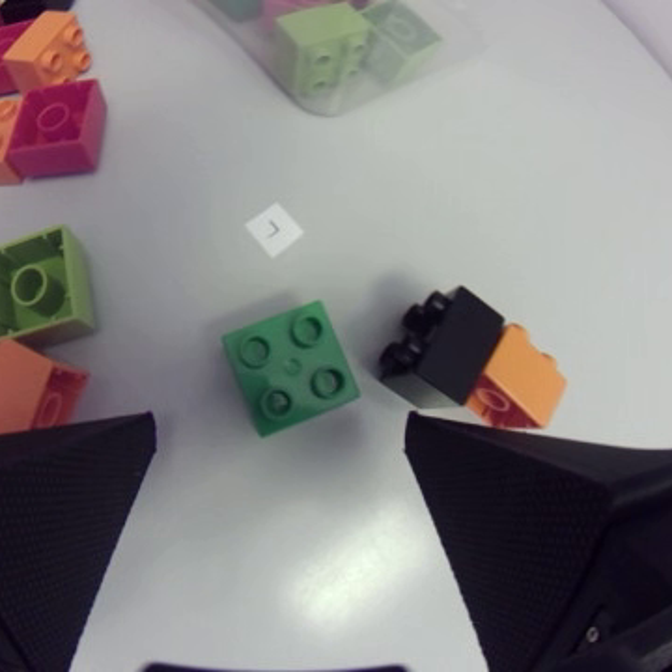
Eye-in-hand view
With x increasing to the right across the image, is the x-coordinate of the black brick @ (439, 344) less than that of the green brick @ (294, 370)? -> no
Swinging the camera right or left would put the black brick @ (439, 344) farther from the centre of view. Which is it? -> left
